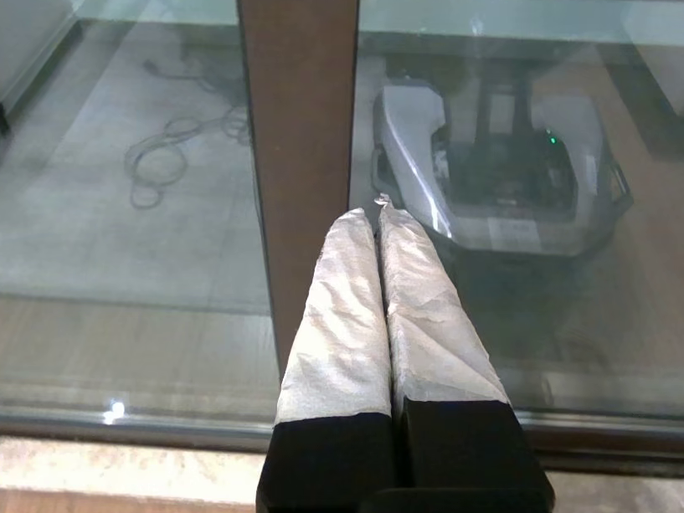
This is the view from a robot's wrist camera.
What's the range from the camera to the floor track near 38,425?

About 0.724 meters from the camera.

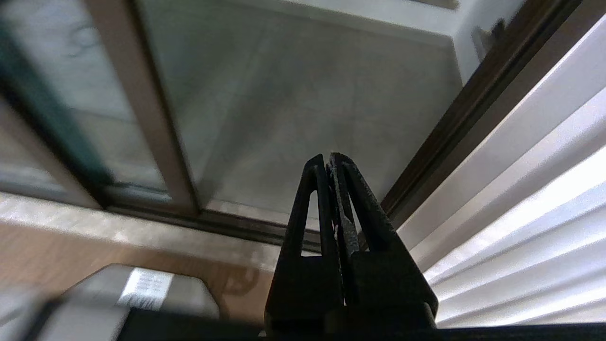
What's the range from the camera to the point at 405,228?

About 1.063 meters from the camera.

